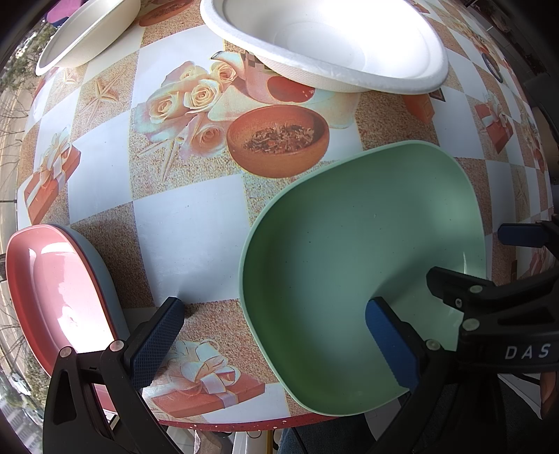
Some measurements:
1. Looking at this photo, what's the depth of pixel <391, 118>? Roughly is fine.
11cm
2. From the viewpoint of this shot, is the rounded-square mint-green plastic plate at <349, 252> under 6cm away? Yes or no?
No
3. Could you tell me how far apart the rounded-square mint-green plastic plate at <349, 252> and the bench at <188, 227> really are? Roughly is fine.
9cm
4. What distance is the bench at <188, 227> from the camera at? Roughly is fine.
11cm
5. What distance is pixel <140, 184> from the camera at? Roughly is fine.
11cm
